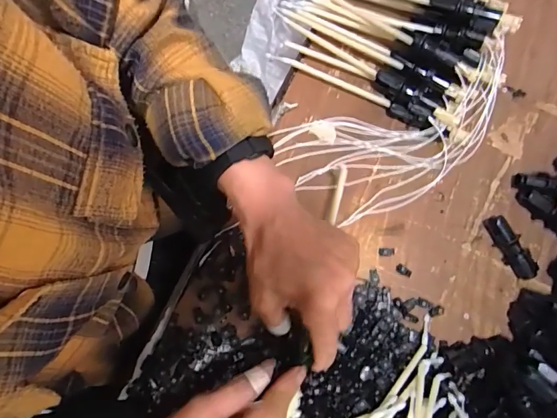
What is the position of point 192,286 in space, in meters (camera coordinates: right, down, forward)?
(-0.083, 0.076, 0.394)

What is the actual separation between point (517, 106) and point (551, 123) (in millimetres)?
40

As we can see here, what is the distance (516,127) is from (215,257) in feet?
1.13

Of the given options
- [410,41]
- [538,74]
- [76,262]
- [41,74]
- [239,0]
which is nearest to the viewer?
[41,74]

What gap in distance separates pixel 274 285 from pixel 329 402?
0.498 ft

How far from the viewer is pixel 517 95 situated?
436 millimetres

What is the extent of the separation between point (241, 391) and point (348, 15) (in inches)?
14.69

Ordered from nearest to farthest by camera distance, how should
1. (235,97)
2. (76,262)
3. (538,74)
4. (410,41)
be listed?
1. (76,262)
2. (235,97)
3. (410,41)
4. (538,74)

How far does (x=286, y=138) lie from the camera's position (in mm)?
420

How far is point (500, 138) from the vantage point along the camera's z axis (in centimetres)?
42.9

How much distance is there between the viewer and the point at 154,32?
0.27 meters

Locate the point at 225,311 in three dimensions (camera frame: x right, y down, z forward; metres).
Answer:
(-0.051, 0.099, 0.390)

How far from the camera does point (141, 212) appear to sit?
0.32 m

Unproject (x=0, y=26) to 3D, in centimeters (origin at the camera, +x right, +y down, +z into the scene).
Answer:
(-11.0, -7.2, 16.0)

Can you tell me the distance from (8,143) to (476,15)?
0.40 meters

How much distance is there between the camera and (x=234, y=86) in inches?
11.27

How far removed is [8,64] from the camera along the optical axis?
16.9cm

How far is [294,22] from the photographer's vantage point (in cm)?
42.8

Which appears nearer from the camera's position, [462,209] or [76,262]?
[76,262]

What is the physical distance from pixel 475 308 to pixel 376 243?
4.53 inches

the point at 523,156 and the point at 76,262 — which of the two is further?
the point at 523,156

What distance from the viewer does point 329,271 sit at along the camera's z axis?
0.906 ft
